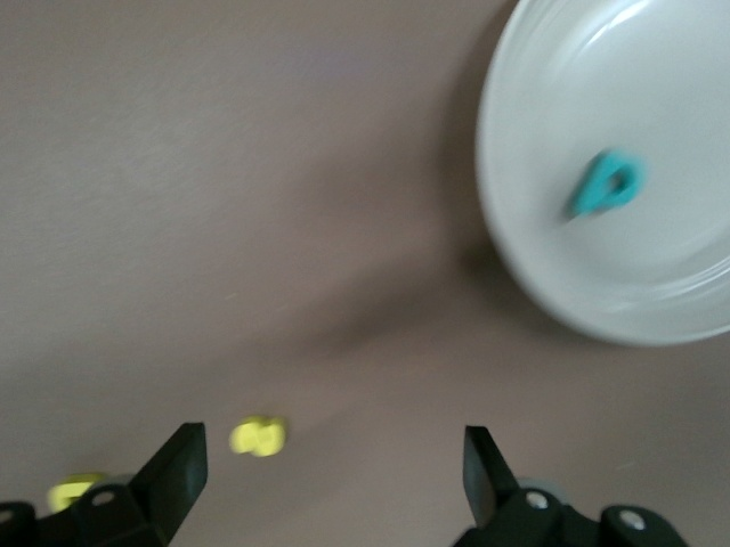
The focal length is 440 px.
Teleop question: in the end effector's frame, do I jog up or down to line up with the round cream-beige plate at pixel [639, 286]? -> up
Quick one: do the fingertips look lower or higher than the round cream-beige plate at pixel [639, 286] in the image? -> lower
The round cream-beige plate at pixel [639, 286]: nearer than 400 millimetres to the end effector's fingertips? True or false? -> true
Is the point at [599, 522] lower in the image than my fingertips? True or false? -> true
